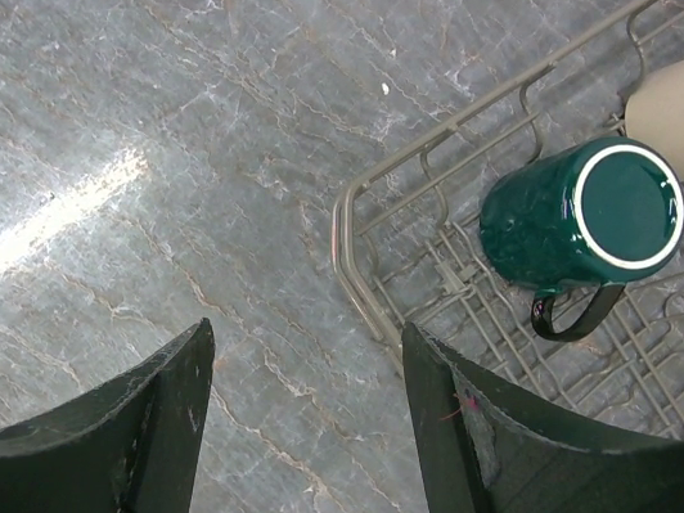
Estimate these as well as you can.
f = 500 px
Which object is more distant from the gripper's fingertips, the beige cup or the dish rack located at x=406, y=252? The beige cup
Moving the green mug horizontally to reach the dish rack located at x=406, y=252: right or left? Left
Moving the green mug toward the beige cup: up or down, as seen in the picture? Up
